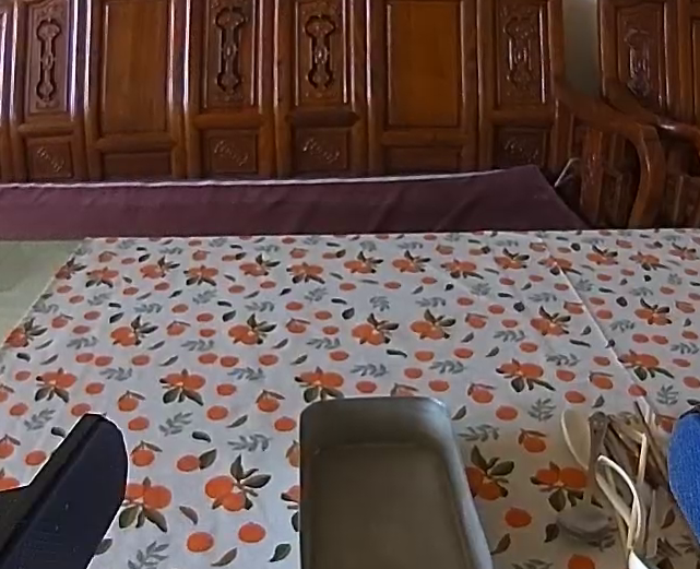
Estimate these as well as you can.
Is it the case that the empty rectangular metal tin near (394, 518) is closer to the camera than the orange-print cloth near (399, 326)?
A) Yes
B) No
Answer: A
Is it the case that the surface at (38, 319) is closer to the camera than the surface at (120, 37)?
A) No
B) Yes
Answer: B
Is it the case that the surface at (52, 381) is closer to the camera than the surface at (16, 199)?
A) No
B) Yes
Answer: B
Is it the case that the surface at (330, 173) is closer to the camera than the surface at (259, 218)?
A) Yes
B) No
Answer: B
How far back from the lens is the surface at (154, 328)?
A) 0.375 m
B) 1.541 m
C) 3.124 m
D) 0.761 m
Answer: D
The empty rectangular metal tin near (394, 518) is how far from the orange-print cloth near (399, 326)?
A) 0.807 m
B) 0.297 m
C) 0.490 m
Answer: B
